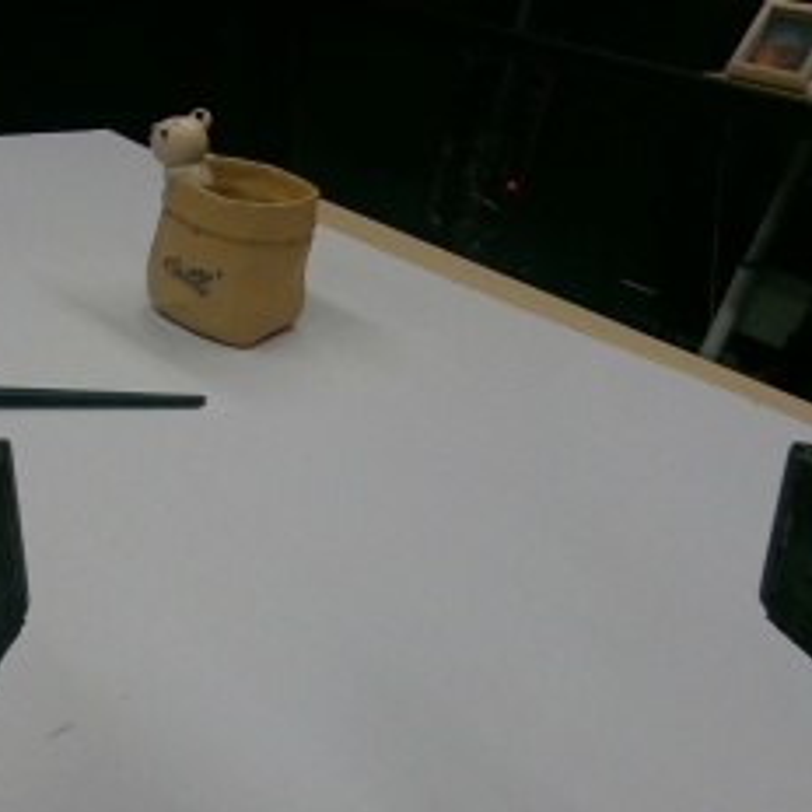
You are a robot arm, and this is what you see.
**Is the tan round holder small enough across to fit a 10 cm opening? (yes/no)**
yes

**Estimate depth: the tan round holder. In cm, please.**
35.9

